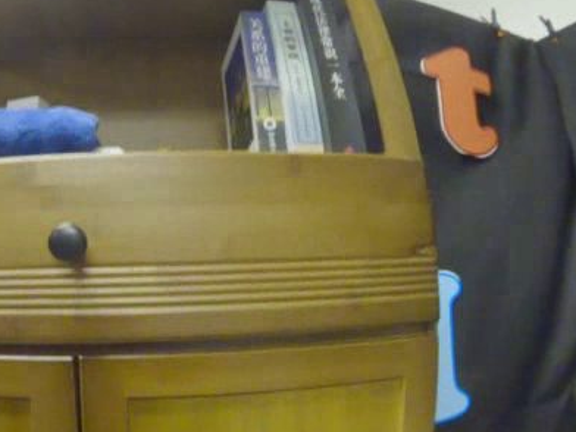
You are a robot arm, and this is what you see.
Q1. Is point (x=462, y=97) in excess of 100 inches from the lens?
A1. nope

Q2. Need depth of point (x=481, y=231) from the camera. In inches, please. No need to be exact. Number only.
A2. 36

Q3. Let me check the distance from point (x=219, y=2) to point (x=44, y=157). In inches, please. No need to be exact. Number only.
A3. 21

Q4. Calculate the distance from point (x=384, y=359) to point (x=168, y=253). In inches, please. No need to be exact. Number only.
A4. 7

Q5. Point (x=384, y=359) — depth (inches)? No need to be exact. Number only.
A5. 13

